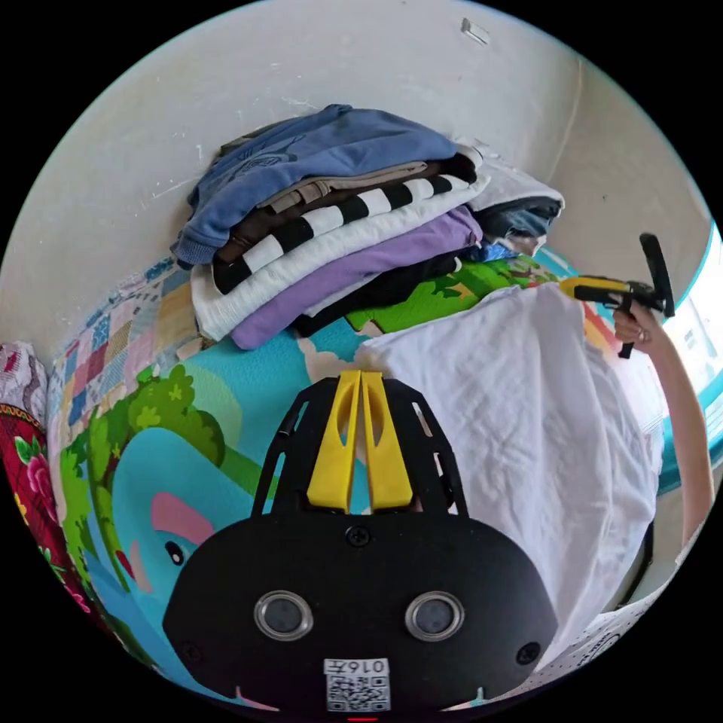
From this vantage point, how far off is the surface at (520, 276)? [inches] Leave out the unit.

13.4

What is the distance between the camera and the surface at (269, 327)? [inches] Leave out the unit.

7.9

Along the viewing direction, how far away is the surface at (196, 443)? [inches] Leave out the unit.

6.3

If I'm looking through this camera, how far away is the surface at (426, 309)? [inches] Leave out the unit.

10.4

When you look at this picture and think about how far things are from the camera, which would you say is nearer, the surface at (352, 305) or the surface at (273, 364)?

surface at (273, 364)

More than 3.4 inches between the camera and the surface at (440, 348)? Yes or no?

Yes.

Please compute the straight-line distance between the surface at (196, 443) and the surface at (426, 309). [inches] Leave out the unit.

12.1

